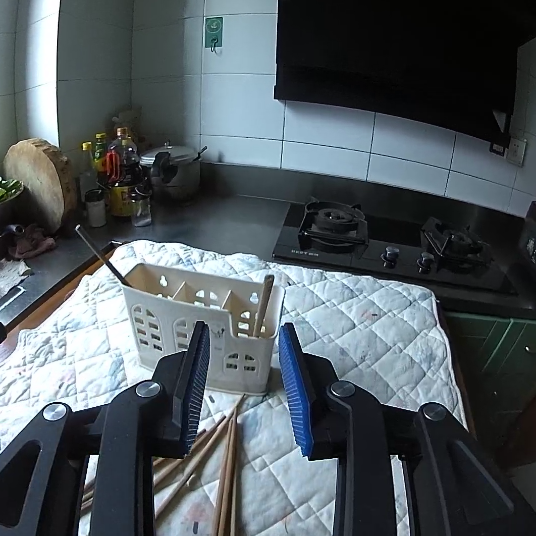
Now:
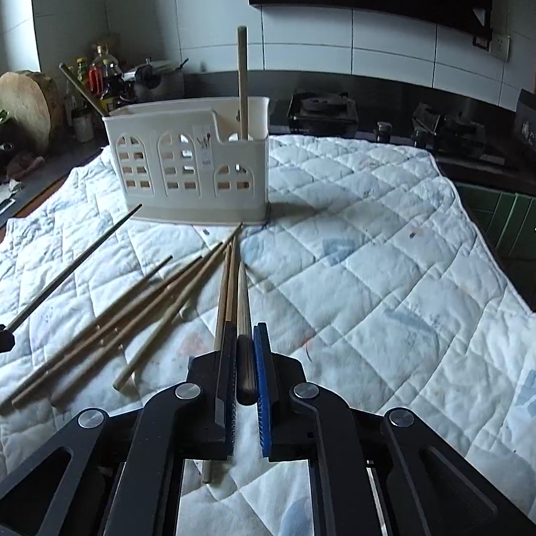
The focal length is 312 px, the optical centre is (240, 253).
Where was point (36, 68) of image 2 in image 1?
[54, 137]
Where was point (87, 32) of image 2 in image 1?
[109, 101]
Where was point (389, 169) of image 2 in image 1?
[389, 322]
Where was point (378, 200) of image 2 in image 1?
[373, 366]
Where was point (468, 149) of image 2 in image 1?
[471, 273]
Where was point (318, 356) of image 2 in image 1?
[293, 529]
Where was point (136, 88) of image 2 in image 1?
[152, 181]
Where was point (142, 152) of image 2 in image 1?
[157, 325]
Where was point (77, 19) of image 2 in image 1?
[101, 87]
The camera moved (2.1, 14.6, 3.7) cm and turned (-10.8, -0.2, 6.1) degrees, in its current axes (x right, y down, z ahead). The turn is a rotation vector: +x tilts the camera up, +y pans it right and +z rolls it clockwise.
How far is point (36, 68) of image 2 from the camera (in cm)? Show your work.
Same point in image 1: (54, 137)
Lens distortion: too large to triangulate
Estimated depth ≈ 72.4 cm
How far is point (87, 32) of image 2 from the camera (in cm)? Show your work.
Same point in image 1: (109, 101)
Lens distortion: too large to triangulate
Estimated depth ≈ 86.9 cm
